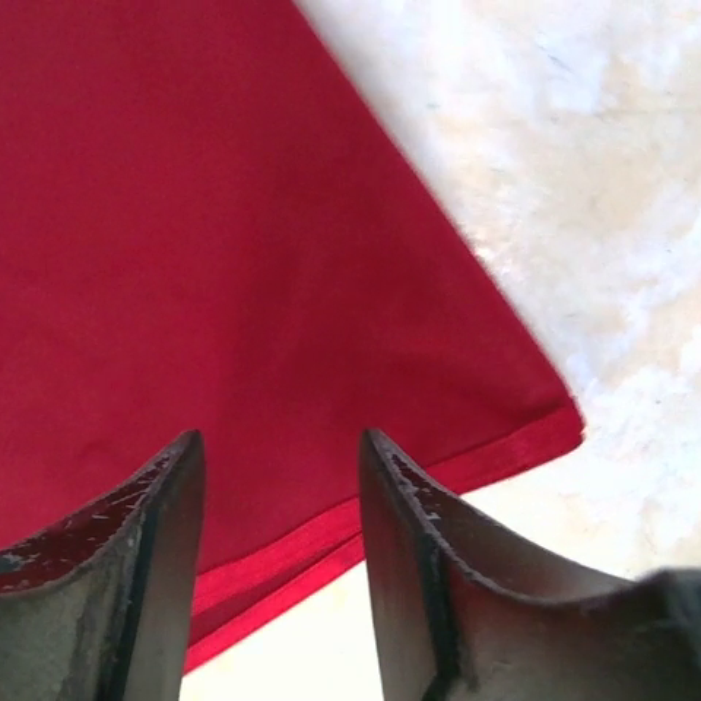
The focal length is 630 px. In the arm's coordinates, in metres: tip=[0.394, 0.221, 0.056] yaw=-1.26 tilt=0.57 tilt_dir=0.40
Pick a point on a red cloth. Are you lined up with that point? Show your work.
Red cloth: at (67, 234)
Where the gripper would land: (290, 393)
Gap right in the image ≈ -0.059 m
Gap up in the image ≈ 0.044 m
Image right, in the arm's axes = (cos(yaw), sin(yaw)) = (cos(-1.26), sin(-1.26)) = (0.306, -0.952)
Image up, in the arm's axes = (-sin(yaw), cos(yaw)) = (0.952, 0.306)
Move = gap right * image right + gap up * image up = -0.059 * (0.306, -0.952) + 0.044 * (0.952, 0.306) = (0.024, 0.070) m
New position = tip + move = (0.394, 0.221) + (0.024, 0.070) = (0.418, 0.291) m
Length of the move = sqrt(0.024^2 + 0.070^2) = 0.074 m
Lined up (within 0.02 m)? 0.074 >= 0.02, so no
